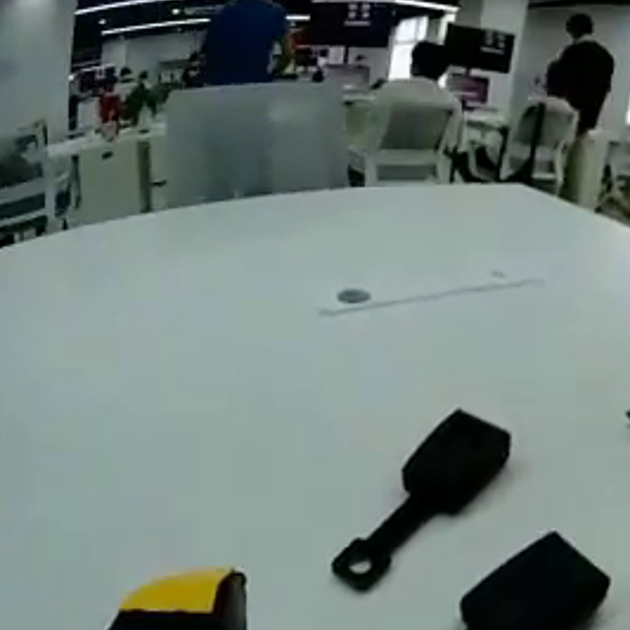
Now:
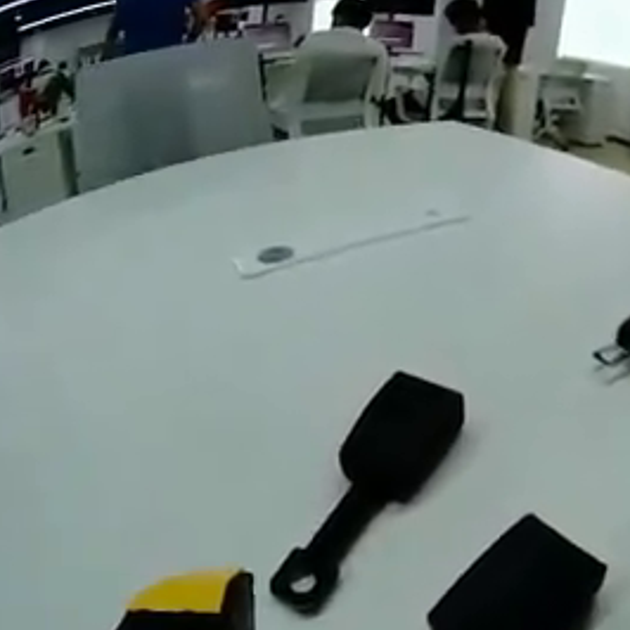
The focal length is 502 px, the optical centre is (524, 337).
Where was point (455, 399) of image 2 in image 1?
[504, 437]
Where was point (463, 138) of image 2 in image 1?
[529, 203]
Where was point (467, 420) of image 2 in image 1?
[512, 455]
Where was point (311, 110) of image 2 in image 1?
[386, 156]
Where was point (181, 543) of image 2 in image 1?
[254, 524]
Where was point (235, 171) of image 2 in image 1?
[315, 212]
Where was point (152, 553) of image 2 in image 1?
[227, 528]
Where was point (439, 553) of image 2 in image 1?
[476, 557]
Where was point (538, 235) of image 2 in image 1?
[591, 303]
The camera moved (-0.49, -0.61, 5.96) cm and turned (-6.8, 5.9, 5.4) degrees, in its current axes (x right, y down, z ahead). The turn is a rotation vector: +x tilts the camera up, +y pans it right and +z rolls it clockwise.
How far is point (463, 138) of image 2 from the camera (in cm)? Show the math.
Same point in image 1: (529, 203)
Lens distortion: too large to triangulate
Depth by eye: about 102.1 cm
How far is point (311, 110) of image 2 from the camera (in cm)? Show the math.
Same point in image 1: (386, 156)
Lens distortion: too large to triangulate
Depth by eye: about 223.7 cm
